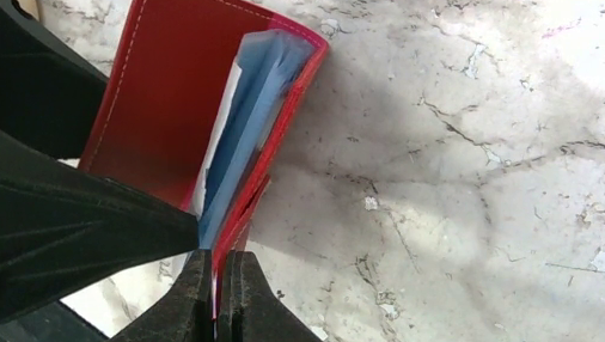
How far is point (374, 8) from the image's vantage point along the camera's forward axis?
0.206 meters

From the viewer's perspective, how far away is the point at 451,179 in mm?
200

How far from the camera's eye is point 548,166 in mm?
184

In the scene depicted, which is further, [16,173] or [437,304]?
[437,304]

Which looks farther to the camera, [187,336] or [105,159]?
[105,159]

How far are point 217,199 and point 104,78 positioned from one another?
0.069 meters

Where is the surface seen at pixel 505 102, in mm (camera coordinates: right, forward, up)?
(69, 188, 24)

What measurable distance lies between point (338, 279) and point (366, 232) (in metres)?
0.026

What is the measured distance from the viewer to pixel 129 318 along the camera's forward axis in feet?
0.999

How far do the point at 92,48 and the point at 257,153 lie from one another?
0.564 ft

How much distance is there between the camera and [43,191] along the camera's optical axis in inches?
5.38

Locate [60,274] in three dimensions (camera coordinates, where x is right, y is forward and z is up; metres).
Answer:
(-0.079, 0.159, -0.033)

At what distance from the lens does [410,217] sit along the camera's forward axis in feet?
0.689

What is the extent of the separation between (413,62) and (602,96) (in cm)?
6.2

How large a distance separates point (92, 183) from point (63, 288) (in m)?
0.040

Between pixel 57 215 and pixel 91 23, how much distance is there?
17.5 centimetres

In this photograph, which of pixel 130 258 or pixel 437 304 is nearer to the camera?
pixel 130 258

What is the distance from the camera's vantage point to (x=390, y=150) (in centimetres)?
21.0

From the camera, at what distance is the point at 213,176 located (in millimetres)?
173

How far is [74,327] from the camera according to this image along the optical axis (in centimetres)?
33.5

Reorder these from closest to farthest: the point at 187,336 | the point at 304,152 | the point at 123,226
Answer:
the point at 187,336 → the point at 123,226 → the point at 304,152

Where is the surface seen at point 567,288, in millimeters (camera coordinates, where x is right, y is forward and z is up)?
(91, 186, -41)

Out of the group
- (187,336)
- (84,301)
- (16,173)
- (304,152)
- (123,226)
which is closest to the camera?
(187,336)
